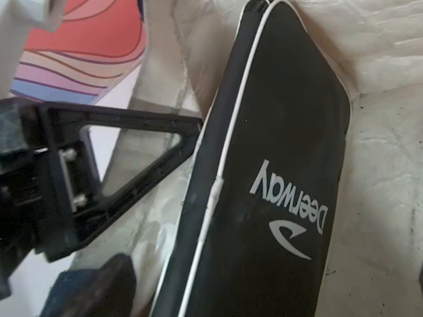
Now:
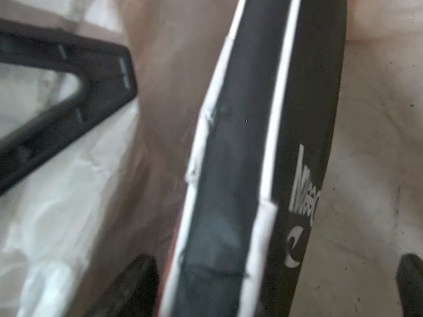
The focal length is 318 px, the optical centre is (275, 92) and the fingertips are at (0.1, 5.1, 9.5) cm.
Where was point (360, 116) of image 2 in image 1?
[379, 153]
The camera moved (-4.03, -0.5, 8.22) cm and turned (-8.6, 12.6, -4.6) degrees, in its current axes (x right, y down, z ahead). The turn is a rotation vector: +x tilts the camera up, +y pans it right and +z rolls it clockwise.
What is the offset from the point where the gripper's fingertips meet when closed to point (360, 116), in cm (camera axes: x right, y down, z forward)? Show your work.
In image 1: (379, 153)
Lens distortion: small
Without the rotation = (379, 153) rotated by (8.6, -12.6, 4.6) degrees = (301, 108)
Disparity in x = 301 - 360 = -59 px
Pixels from centre = 301 - 275 = 26 px
Depth = (focal length * move right - pixels from centre * move ahead) / disparity = (318 * (-4.03) - 26 * 8.22) / (-59) = (-1281.54 - 213.72) / (-59) = -1495.26 / (-59) = 25.3 cm
Right of the camera = (x - centre x) * depth / focal length = (360 - 275) * 25.3 / 318 = 6.8 cm
Down from the camera = (y - centre y) * depth / focal length = (116 - 92) * 25.3 / 318 = 1.9 cm
Offset = (right, down, depth) - fingertips = (6.8, 1.9, 25.3) - (0.1, 5.1, 9.5) = (6.7, -3.2, 15.8) cm
If I closed now, would that point be between the fingertips? no
